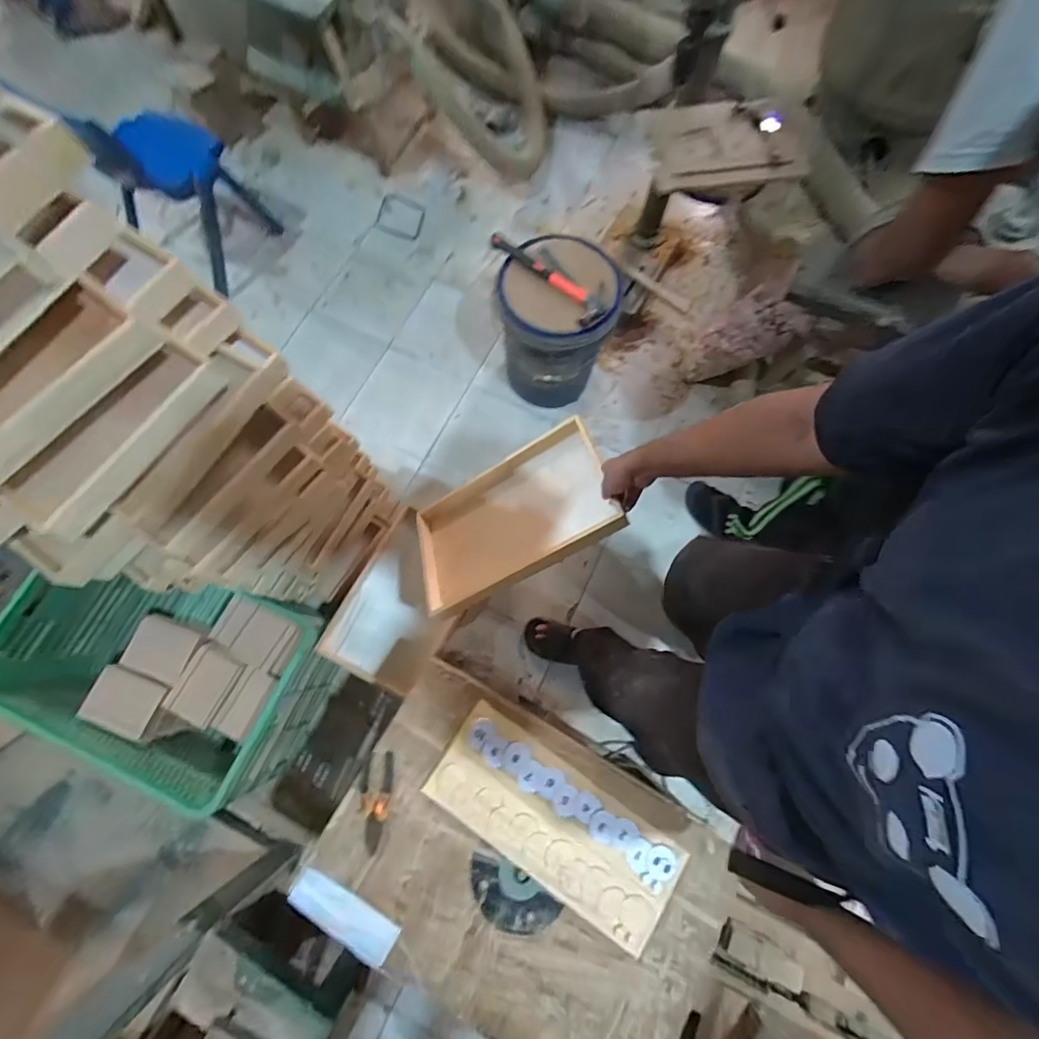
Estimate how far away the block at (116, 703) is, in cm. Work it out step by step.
Edges: (90, 689), (155, 718)
Real size ≈ 15.4 cm
Apparent size = √((155 − 90)² + (718 − 689)²) = 71 px
Focal length ≈ 470 px
Distance from the camera = focal length × real size / apparent size = 470 × 15.4 / 71 = 101.9 cm
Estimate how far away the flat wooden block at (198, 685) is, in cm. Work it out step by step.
Edges: (225, 651), (181, 720)
Real size ≈ 17.8 cm
Apparent size = √((225 − 181)² + (720 − 651)²) = 82 px
Distance from the camera = focal length × real size / apparent size = 470 × 17.8 / 82 = 102.0 cm
